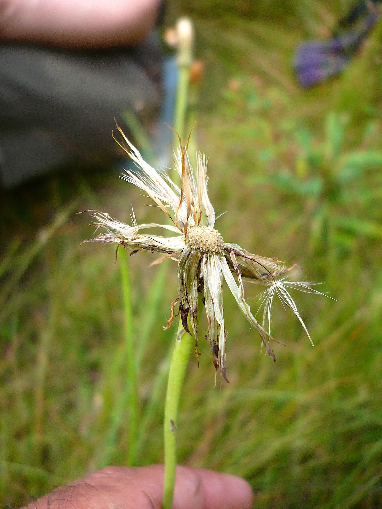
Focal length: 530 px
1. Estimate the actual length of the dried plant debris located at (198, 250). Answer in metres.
about 0.069 metres
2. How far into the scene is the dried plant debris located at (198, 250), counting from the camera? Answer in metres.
about 0.125 metres
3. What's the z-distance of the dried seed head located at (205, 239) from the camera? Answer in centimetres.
about 12.5 centimetres
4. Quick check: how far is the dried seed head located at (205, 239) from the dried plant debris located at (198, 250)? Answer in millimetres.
about 3 millimetres
